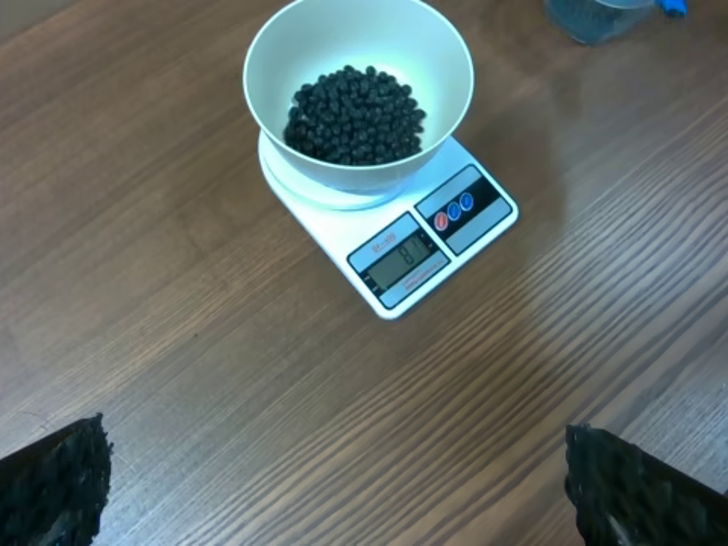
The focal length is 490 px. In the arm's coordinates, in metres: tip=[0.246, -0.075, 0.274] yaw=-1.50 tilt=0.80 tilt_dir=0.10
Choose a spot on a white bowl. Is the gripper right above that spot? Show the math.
White bowl: pixel (267, 75)
Going straight down, the gripper lands at: (358, 449)
Gap right in the image ≈ -0.070 m
Gap up in the image ≈ 0.272 m
Image right, in the arm's axes = (cos(yaw), sin(yaw)) = (cos(-1.50), sin(-1.50)) = (0.071, -0.997)
Image up, in the arm's axes = (-sin(yaw), cos(yaw)) = (0.997, 0.071)
Move = gap right * image right + gap up * image up = -0.070 * (0.071, -0.997) + 0.272 * (0.997, 0.071) = (0.266, 0.089) m
Goal = tip + move = (0.246, -0.075) + (0.266, 0.089) = (0.512, 0.014) m
Distance to move = sqrt(0.266^2 + 0.089^2) = 0.280 m
Lined up (within 0.02 m)? 0.280 >= 0.02, so no
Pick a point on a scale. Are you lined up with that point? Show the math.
Scale: pixel (410, 260)
Going straight down, the gripper lands at: (358, 449)
Gap right in the image ≈ 0.041 m
Gap up in the image ≈ 0.142 m
Image right, in the arm's axes = (cos(yaw), sin(yaw)) = (cos(-1.50), sin(-1.50)) = (0.071, -0.997)
Image up, in the arm's axes = (-sin(yaw), cos(yaw)) = (0.997, 0.071)
Move = gap right * image right + gap up * image up = 0.041 * (0.071, -0.997) + 0.142 * (0.997, 0.071) = (0.144, -0.031) m
Goal = tip + move = (0.246, -0.075) + (0.144, -0.031) = (0.390, -0.106) m
Distance to move = sqrt(0.144^2 + (-0.031)^2) = 0.147 m
Lined up (within 0.02 m)? 0.147 >= 0.02, so no
